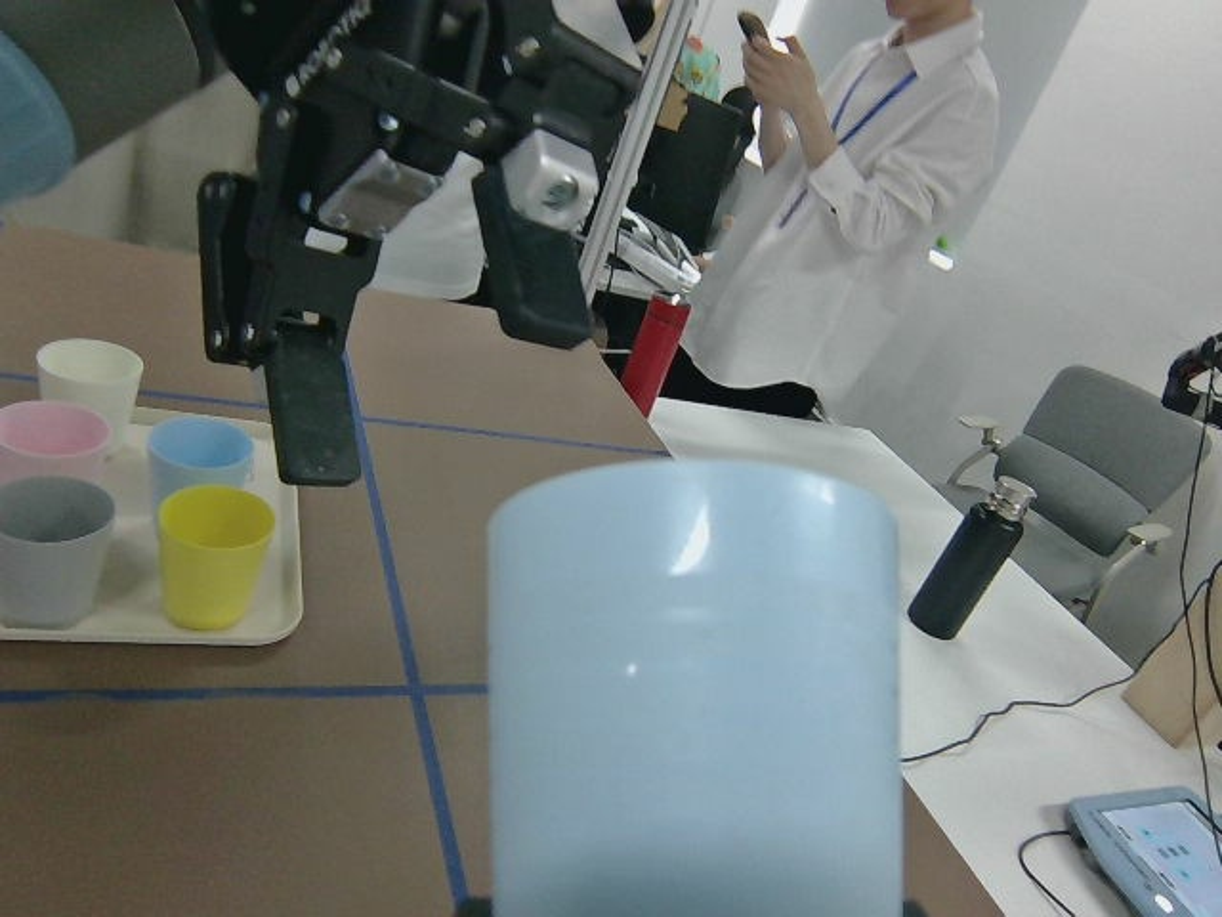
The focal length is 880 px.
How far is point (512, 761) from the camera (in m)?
0.127
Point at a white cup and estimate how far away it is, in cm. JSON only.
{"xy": [83, 371], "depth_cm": 75.3}
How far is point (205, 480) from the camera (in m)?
0.660
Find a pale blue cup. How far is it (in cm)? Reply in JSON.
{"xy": [694, 616], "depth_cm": 11.7}
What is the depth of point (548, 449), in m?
1.042
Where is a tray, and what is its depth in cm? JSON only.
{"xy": [128, 616], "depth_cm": 62.1}
